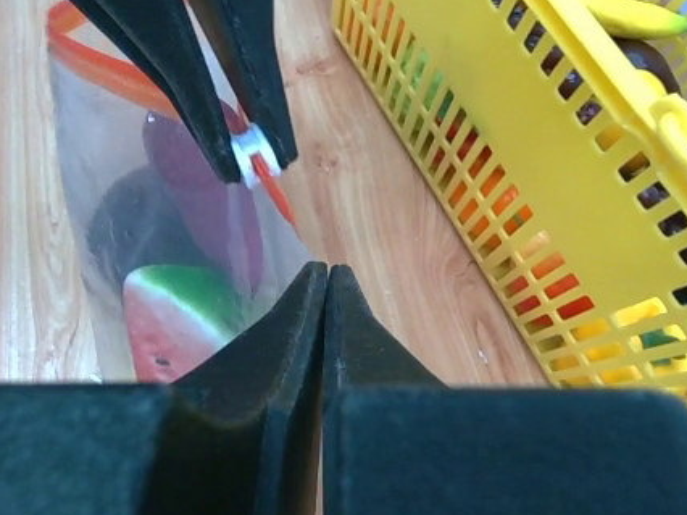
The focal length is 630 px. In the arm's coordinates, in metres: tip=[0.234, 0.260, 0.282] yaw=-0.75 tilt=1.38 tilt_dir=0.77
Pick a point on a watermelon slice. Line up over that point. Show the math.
Watermelon slice: at (183, 310)
Spot straight below the gripper: (226, 439)
Gap right in the image ≈ -0.033 m
Gap up in the image ≈ 0.021 m
Image right, in the arm's axes = (cos(yaw), sin(yaw)) = (cos(-0.75), sin(-0.75)) = (0.732, -0.682)
Image up, in the arm's axes = (-sin(yaw), cos(yaw)) = (0.682, 0.732)
Move = gap right × image right + gap up × image up = -0.033 × (0.732, -0.682) + 0.021 × (0.682, 0.732) = (-0.010, 0.038) m
New position = tip + move = (0.234, 0.260) + (-0.010, 0.038) = (0.224, 0.298) m
Distance to move = √((-0.010)² + 0.038²) = 0.039 m
Lined up already (within 0.02 m)? 0.039 ≥ 0.02, so no
